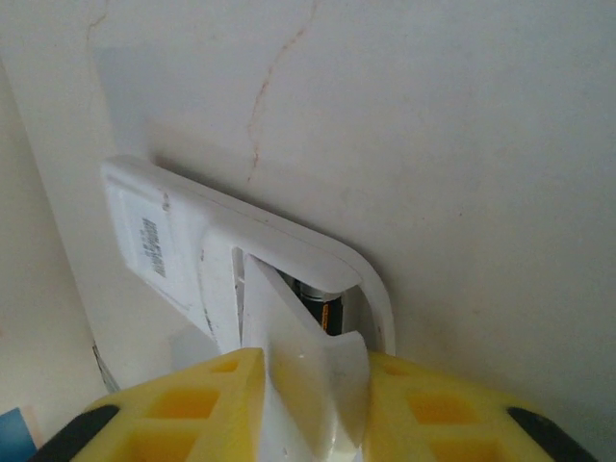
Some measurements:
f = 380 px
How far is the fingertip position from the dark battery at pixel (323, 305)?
16 millimetres

